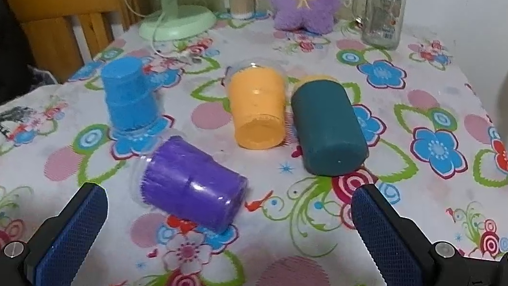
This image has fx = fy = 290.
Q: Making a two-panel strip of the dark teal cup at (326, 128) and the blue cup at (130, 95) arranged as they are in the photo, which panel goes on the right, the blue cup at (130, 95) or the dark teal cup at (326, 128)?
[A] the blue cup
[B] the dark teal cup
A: [B] the dark teal cup
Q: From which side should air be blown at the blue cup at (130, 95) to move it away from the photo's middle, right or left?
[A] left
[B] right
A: [B] right
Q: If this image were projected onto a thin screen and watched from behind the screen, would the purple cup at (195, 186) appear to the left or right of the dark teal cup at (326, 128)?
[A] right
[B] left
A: [A] right
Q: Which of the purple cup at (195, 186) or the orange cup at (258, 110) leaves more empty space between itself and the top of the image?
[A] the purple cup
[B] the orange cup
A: [A] the purple cup
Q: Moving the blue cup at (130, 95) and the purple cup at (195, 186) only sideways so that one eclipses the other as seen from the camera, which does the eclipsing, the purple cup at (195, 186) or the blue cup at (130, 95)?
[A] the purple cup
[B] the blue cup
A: [A] the purple cup
